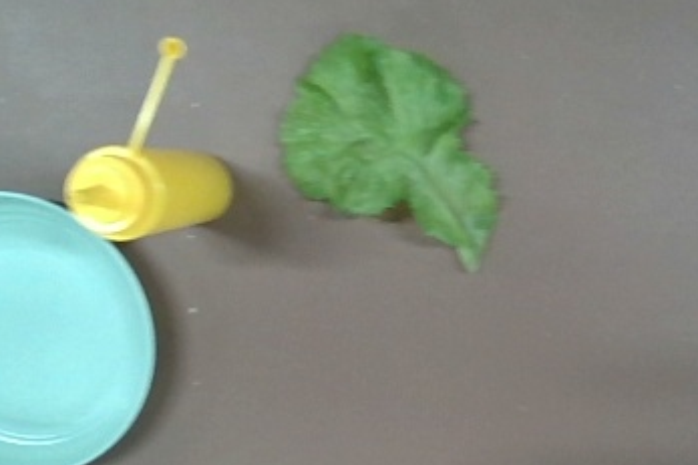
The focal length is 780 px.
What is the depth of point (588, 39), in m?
0.504
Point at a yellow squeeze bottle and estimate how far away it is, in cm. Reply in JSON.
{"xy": [155, 188], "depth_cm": 39.5}
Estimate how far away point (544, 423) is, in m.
0.551
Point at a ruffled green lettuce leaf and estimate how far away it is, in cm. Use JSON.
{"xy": [387, 149], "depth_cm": 51.0}
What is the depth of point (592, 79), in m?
0.509
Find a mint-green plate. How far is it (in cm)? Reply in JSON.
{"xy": [11, 333], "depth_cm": 54.2}
